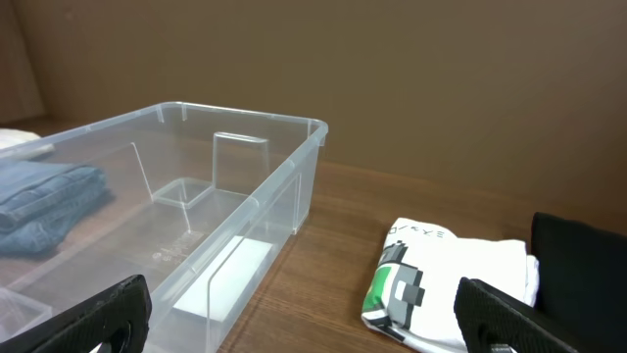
Q1. Is the target, the denim near <51, 192>, left or right of where the fingers are?
A1. To center on the denim near <51, 192>, the arm must translate left.

Q2. How far in front of the end effector tip, along its axis, is the container near <192, 217>?
A2. Along the tool axis, the container near <192, 217> sits beyond the tool tip by 31.1 centimeters.

Q3. How much approach distance remains between the fingertips and the denim near <51, 192>?
A3. In the pointing direction, the distance still to close between the jaws and the denim near <51, 192> is 23.9 centimeters.

Q4. For alignment with the container near <192, 217>, would you move the gripper left or right?
A4. In this image, the container near <192, 217> sits on the gripper's left.

